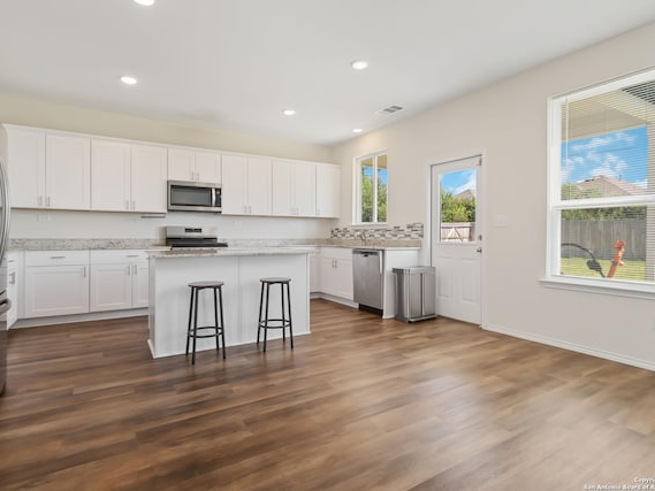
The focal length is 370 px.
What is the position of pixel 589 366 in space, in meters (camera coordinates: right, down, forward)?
(2.18, 1.01, 3.16)

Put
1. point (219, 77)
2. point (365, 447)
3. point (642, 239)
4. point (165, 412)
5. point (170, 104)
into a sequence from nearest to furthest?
point (365, 447)
point (165, 412)
point (642, 239)
point (219, 77)
point (170, 104)

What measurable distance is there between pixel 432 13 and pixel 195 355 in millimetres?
3411

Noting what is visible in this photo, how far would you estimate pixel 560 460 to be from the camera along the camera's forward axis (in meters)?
1.83

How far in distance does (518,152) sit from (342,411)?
3.31m

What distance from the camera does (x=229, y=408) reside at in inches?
89.6

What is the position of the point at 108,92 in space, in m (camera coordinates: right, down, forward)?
(-2.64, -1.85, 4.37)

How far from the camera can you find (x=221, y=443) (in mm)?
1898

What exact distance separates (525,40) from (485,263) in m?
2.28

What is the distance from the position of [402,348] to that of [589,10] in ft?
10.3

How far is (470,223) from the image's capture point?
15.2ft

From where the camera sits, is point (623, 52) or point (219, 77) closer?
point (623, 52)

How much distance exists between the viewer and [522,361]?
3.25 meters

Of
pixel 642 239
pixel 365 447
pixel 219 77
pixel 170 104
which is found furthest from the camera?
pixel 170 104

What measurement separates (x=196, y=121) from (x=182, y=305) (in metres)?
3.30

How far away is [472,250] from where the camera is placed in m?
4.58

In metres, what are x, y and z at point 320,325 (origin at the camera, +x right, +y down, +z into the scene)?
(-0.09, 0.97, 4.45)

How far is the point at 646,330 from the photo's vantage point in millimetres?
3134

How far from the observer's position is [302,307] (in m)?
4.04

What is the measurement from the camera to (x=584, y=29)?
3.15 meters

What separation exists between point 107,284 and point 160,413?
3095 mm

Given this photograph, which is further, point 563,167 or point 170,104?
point 170,104

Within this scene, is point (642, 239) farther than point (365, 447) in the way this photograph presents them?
Yes
